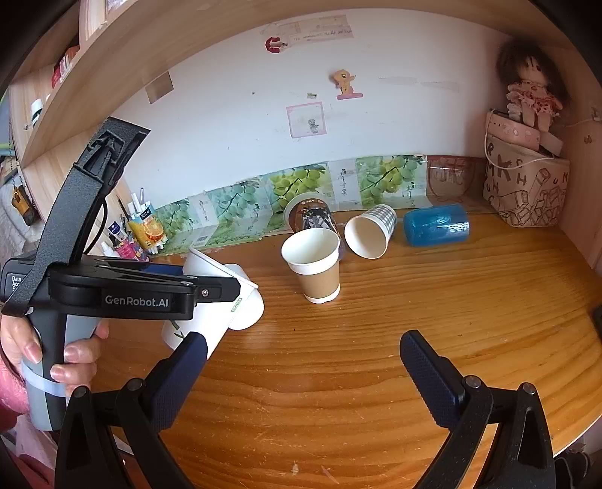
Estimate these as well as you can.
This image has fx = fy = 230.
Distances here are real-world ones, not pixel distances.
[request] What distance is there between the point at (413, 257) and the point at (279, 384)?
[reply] Around 26.8 cm.
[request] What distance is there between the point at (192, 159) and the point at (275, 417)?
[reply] Around 54.7 cm.
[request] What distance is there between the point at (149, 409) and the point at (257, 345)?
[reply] Around 23.7 cm.
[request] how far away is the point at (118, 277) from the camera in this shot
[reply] Around 8.5 cm.
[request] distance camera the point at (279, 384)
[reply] Around 23.8 cm.
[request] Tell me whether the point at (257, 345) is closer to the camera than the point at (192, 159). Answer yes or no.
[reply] Yes.
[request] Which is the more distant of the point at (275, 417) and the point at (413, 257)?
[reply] The point at (413, 257).
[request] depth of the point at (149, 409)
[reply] Around 5.5 cm.
